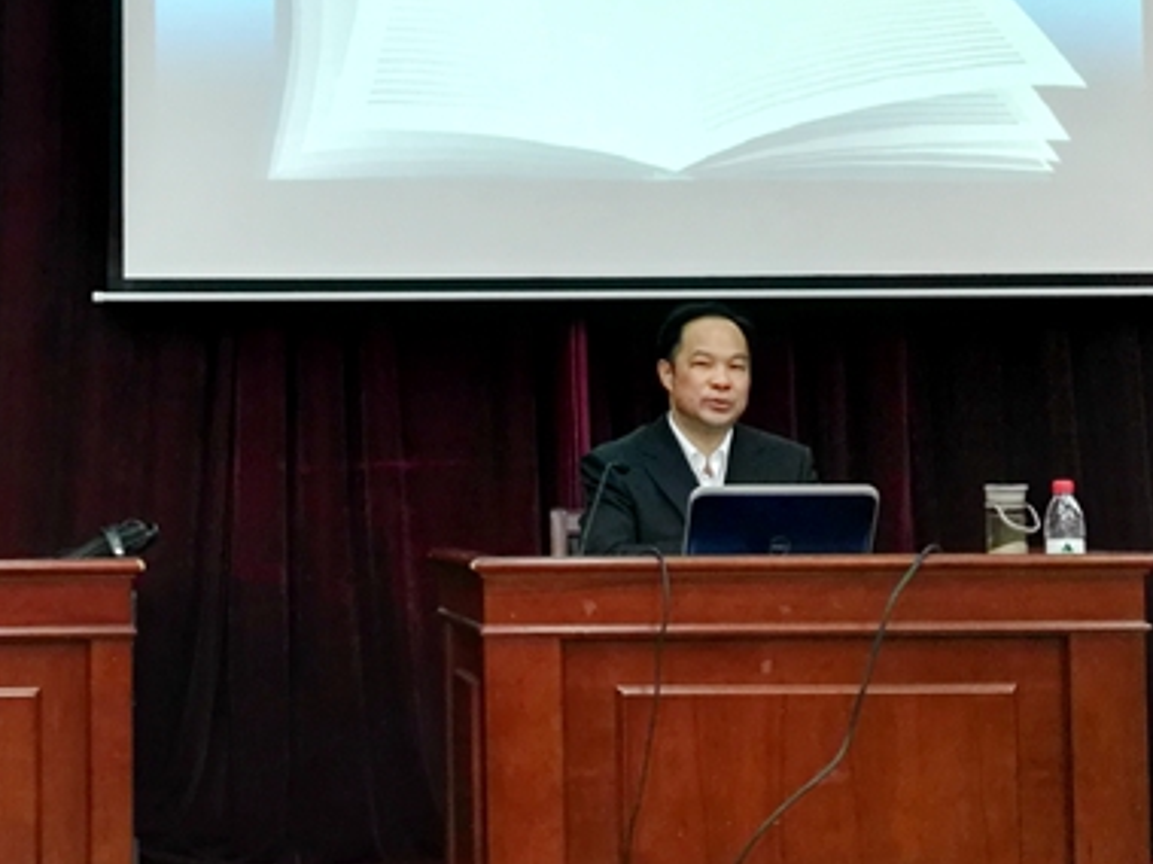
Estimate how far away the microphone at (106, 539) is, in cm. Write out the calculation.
Edge pixels: (59, 554), (146, 552)
Actual size across the line of sight ≈ 15.7 cm
Apparent size = √((146 - 59)² + (554 - 552)²) = 87 px
Focal length ≈ 1570 px
Depth = focal length × actual size / apparent size = 1570 × 15.7 / 87 = 283.3 cm
